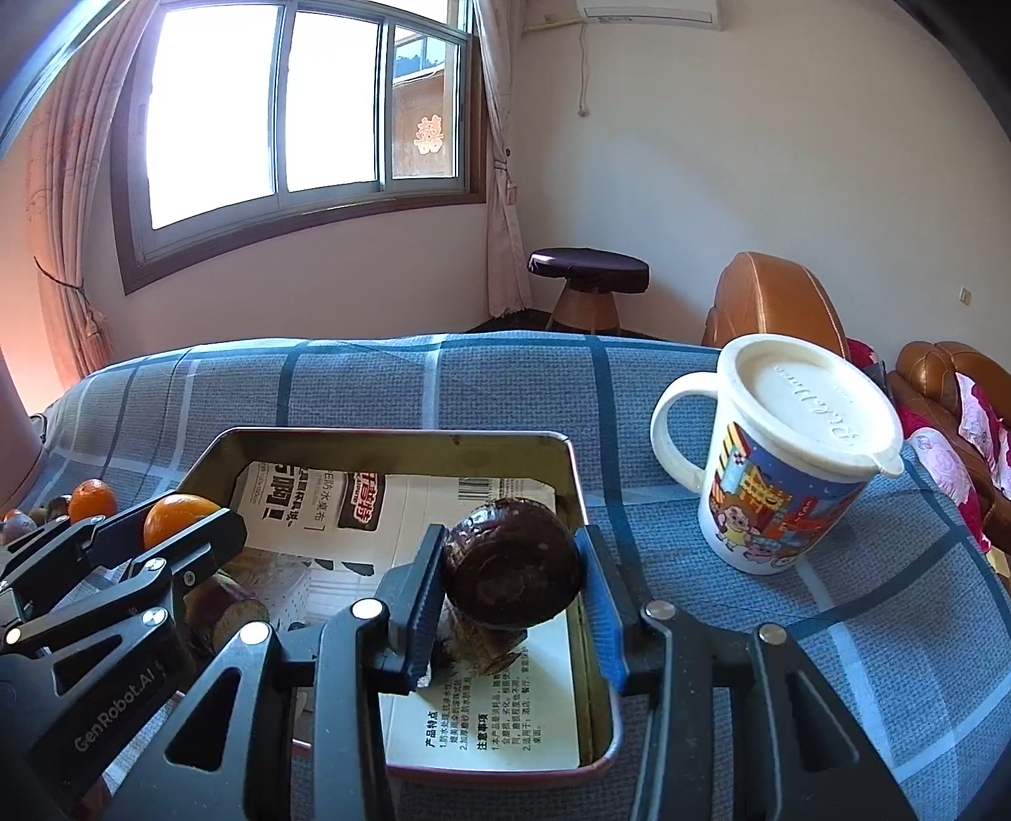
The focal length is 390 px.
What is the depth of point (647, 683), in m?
0.062
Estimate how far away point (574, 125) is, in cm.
170.4
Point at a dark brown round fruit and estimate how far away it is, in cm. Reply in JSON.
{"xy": [510, 559], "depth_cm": 10.0}
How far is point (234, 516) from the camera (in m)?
0.116
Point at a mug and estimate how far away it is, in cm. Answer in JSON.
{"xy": [802, 429], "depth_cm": 12.4}
